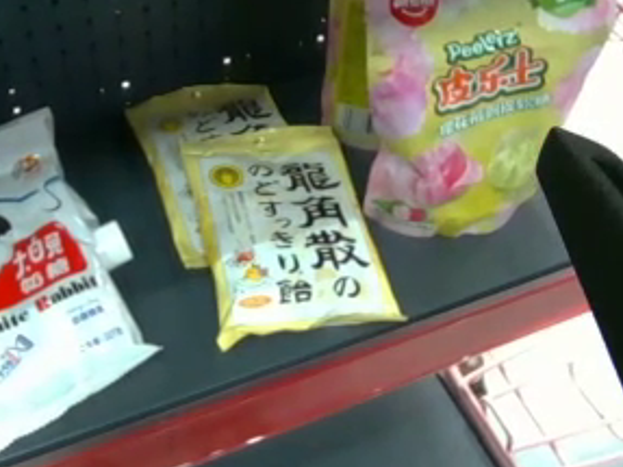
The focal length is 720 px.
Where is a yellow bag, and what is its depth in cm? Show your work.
Location: (291, 248)
Endpoints: (207, 248), (362, 219)
Apparent size = √((362 - 207)² + (248 - 219)²) = 158 px
Physical size ≈ 12.2 cm
Depth = focal length · physical size / apparent size = 720 · 12.2 / 158 = 55.6 cm
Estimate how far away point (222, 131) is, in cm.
61.0
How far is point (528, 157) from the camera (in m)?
0.529
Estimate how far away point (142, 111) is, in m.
0.638
